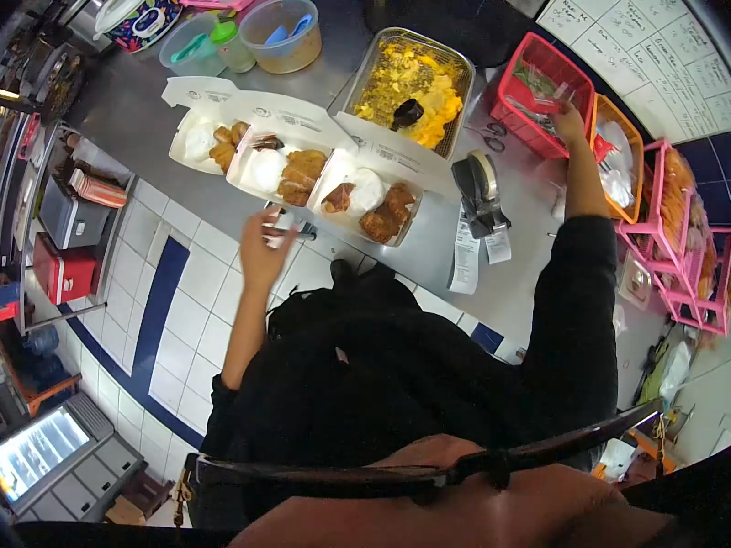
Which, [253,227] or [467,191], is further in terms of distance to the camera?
[467,191]

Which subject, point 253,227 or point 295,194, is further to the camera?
point 295,194

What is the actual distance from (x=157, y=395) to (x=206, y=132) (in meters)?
1.943

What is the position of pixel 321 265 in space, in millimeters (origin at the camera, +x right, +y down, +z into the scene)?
(-215, -40, 1371)

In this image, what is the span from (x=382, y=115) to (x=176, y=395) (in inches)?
77.86

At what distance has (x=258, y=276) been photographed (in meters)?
0.385

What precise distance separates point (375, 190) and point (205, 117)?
43.0 centimetres

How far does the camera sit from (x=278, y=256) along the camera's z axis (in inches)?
16.07

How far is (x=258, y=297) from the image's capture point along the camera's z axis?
0.388 meters

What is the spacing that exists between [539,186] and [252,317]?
72.2 cm

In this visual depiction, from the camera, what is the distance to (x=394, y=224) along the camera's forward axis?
507 mm

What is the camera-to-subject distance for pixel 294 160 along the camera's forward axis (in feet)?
1.572

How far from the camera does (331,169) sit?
1.689 feet

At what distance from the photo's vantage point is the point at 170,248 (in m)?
1.358

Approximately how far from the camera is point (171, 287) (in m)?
1.388

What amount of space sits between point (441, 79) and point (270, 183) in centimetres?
40.7

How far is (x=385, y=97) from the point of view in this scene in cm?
48.1

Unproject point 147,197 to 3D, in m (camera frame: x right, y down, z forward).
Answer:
(-1.339, -0.474, 1.305)

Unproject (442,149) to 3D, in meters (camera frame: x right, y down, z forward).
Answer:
(0.148, -0.236, 0.487)

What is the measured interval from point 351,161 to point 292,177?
0.383 feet
